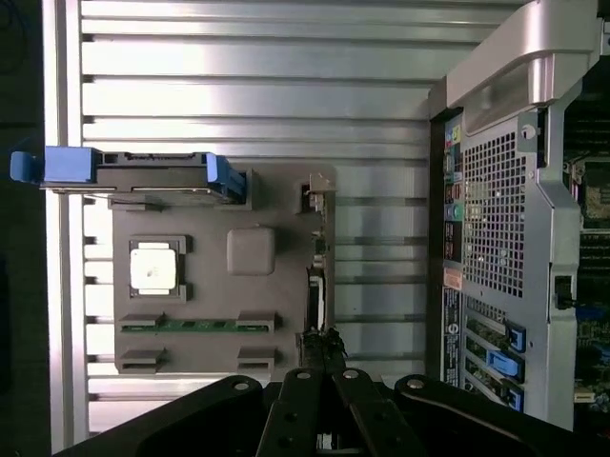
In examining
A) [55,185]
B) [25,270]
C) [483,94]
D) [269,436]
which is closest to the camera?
[269,436]

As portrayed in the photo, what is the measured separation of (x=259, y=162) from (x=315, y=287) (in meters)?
0.15

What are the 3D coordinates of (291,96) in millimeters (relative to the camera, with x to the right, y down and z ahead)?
(-13, -135, 371)

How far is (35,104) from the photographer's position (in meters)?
1.22

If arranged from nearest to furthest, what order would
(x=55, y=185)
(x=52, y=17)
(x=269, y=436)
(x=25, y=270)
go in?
1. (x=269, y=436)
2. (x=55, y=185)
3. (x=52, y=17)
4. (x=25, y=270)

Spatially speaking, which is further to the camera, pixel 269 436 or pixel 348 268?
pixel 348 268

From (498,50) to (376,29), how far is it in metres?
0.16

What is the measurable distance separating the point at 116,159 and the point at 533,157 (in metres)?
0.25

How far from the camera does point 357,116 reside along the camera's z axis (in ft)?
1.23

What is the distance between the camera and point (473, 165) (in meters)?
0.31

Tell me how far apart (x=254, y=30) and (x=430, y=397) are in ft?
1.22

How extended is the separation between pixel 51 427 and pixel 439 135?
0.48 m

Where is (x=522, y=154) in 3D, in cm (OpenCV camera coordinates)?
(14.1, -5.0, 24.0)

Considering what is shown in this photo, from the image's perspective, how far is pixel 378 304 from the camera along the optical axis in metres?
0.38

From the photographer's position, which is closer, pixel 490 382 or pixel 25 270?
pixel 490 382

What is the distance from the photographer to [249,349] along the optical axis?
367mm

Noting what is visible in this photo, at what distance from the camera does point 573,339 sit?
0.705 ft

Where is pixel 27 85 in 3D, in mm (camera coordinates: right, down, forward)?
(-911, -486, 1220)

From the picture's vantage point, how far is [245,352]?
36.2 centimetres

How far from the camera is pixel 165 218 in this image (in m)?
0.36

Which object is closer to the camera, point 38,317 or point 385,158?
point 385,158

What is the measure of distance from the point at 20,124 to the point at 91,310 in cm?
119.8

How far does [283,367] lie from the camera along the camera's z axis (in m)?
0.37
